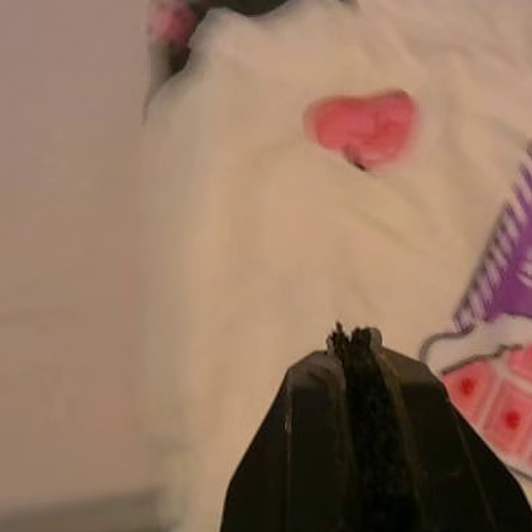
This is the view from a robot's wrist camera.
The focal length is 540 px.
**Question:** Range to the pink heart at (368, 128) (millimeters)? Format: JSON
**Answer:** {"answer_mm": 339}

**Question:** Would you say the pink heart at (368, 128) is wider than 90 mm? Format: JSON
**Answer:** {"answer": false}

